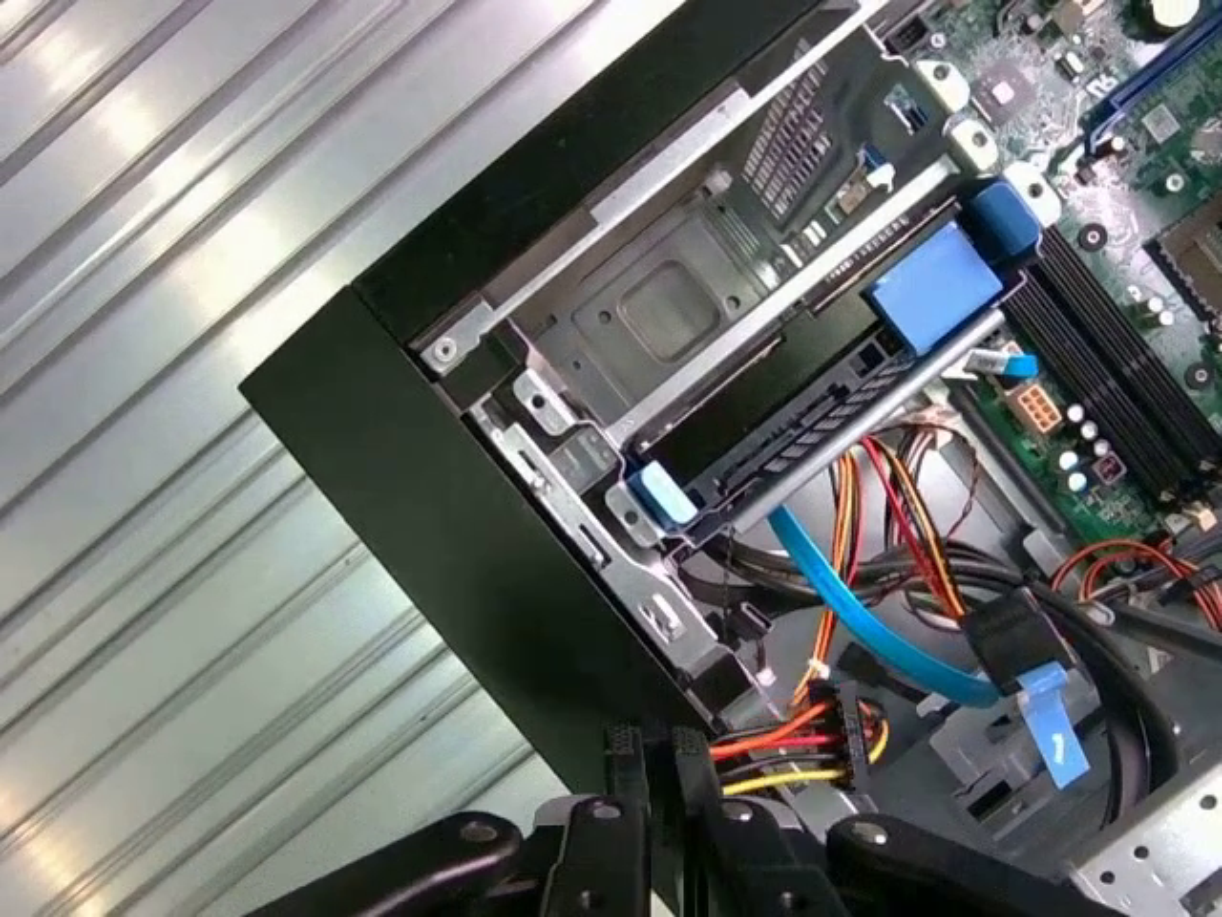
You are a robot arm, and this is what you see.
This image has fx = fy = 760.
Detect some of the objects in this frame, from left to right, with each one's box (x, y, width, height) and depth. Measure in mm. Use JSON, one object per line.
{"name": "green motherboard", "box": [913, 0, 309, 541], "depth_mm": 317}
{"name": "black RAM module", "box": [1031, 229, 191, 243], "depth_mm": 317}

